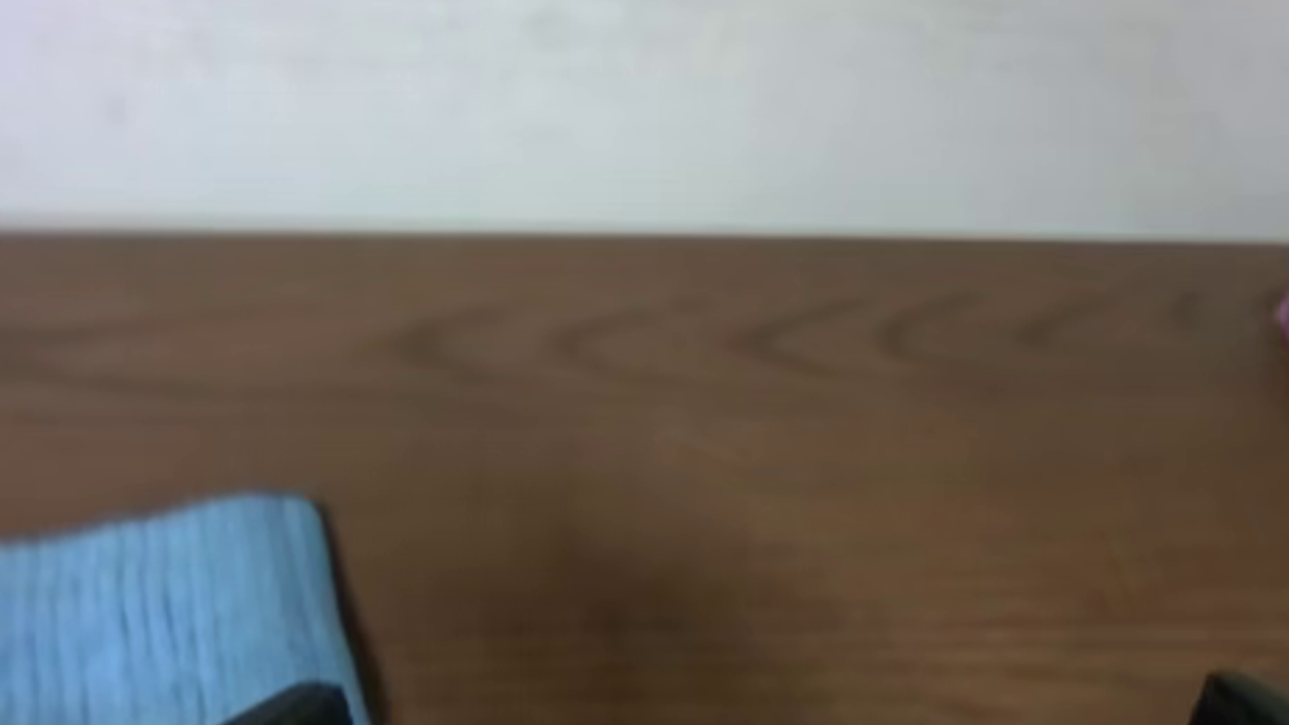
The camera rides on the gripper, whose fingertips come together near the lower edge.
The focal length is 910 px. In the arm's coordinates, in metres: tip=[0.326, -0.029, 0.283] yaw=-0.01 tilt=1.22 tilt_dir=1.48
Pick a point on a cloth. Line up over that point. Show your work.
Cloth: at (84, 645)
Going straight down, the gripper lands: below the image
Error right in the image ≈ -0.195 m
Error up in the image ≈ 0.116 m
Image right, in the arm's axes = (cos(yaw), sin(yaw)) = (cos(-0.01), sin(-0.01)) = (1.000, -0.010)
Image up, in the arm's axes = (-sin(yaw), cos(yaw)) = (0.010, 1.000)
Move = error right × image right + error up × image up = -0.195 × (1.000, -0.010) + 0.116 × (0.010, 1.000) = (-0.194, 0.118) m
New position = tip + move = (0.326, -0.029) + (-0.194, 0.118) = (0.132, 0.089) m
Length of the move = √((-0.194)² + 0.118²) = 0.227 m
Lined up already (within 0.02 m)? 0.227 ≥ 0.02, so no
